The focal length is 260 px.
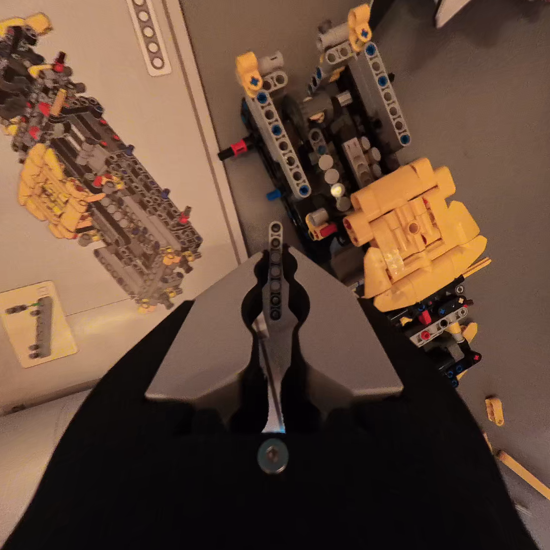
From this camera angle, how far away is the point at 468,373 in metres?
0.216

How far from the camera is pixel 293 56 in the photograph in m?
0.166

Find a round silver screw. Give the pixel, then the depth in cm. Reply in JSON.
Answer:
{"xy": [272, 456], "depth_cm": 5.2}

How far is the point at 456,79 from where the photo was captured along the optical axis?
18.4cm

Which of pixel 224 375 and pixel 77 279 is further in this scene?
pixel 77 279

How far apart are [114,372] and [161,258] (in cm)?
10.6

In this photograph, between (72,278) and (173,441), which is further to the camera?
(72,278)

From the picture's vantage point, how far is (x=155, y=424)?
5.9 cm

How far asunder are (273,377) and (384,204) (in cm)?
13.7

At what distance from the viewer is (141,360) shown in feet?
0.241

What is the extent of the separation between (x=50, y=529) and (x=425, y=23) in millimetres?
288

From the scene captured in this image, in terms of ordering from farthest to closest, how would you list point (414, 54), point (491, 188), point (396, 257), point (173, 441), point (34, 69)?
point (491, 188), point (414, 54), point (34, 69), point (396, 257), point (173, 441)

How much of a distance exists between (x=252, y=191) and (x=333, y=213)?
0.059 metres

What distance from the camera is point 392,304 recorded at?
12.5 centimetres

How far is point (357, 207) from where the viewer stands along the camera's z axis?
12.1 cm

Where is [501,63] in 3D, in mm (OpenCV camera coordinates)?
(167, -154, 187)

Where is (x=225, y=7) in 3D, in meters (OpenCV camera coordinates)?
(-0.029, -0.160, 0.156)

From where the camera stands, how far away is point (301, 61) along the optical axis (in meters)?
0.167
